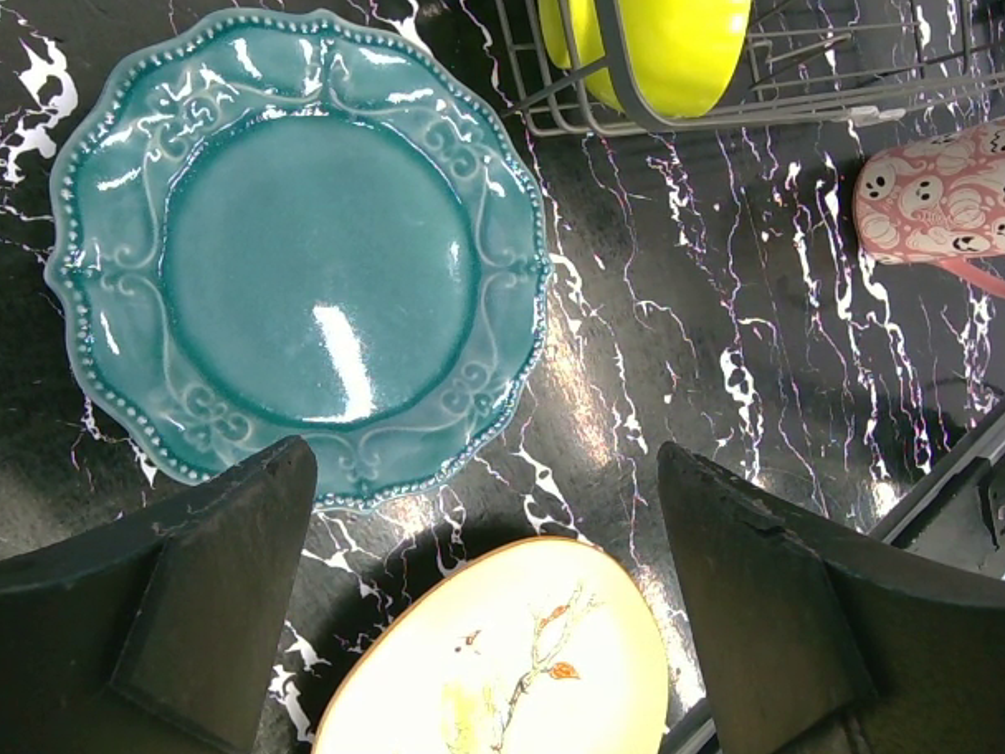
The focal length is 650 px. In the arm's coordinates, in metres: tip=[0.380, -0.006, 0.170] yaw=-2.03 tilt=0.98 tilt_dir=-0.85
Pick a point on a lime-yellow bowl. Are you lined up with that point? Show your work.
Lime-yellow bowl: pixel (683, 15)
Going straight down, the gripper lands at: (322, 417)
Gap right in the picture: about 0.102 m
Gap up in the picture: about 0.153 m
Picture right, in the arm's axes = (cos(yaw), sin(yaw)) = (cos(-2.03), sin(-2.03)) = (-0.443, -0.896)
Picture up, in the arm's axes = (-sin(yaw), cos(yaw)) = (0.896, -0.443)
Move = gap right * picture right + gap up * picture up = 0.102 * (-0.443, -0.896) + 0.153 * (0.896, -0.443) = (0.092, -0.159) m
Goal = tip + move = (0.380, -0.006) + (0.092, -0.159) = (0.472, -0.165) m
Distance to move = sqrt(0.092^2 + (-0.159)^2) = 0.184 m
Lined up (within 0.02 m)? 0.184 >= 0.02, so no
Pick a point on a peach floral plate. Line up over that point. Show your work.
Peach floral plate: pixel (529, 660)
Going straight down, the gripper lands at: (322, 417)
Gap right in the picture: about 0.112 m
Gap up in the picture: about -0.131 m
Picture right, in the arm's axes = (cos(yaw), sin(yaw)) = (cos(-2.03), sin(-2.03)) = (-0.443, -0.896)
Picture up, in the arm's axes = (-sin(yaw), cos(yaw)) = (0.896, -0.443)
Move = gap right * picture right + gap up * picture up = 0.112 * (-0.443, -0.896) + (-0.131) * (0.896, -0.443) = (-0.167, -0.042) m
Goal = tip + move = (0.380, -0.006) + (-0.167, -0.042) = (0.213, -0.048) m
Distance to move = sqrt((-0.167)^2 + (-0.042)^2) = 0.172 m
Already lined up (within 0.02 m)? 0.172 >= 0.02, so no
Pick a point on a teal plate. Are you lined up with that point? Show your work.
Teal plate: pixel (301, 250)
Going straight down, the gripper lands at: (322, 417)
Gap right in the picture: about -0.010 m
Gap up in the picture: about 0.071 m
Picture right, in the arm's axes = (cos(yaw), sin(yaw)) = (cos(-2.03), sin(-2.03)) = (-0.443, -0.896)
Picture up, in the arm's axes = (-sin(yaw), cos(yaw)) = (0.896, -0.443)
Move = gap right * picture right + gap up * picture up = -0.010 * (-0.443, -0.896) + 0.071 * (0.896, -0.443) = (0.068, -0.022) m
Goal = tip + move = (0.380, -0.006) + (0.068, -0.022) = (0.448, -0.028) m
Distance to move = sqrt(0.068^2 + (-0.022)^2) = 0.071 m
Lined up (within 0.02 m)? 0.071 >= 0.02, so no
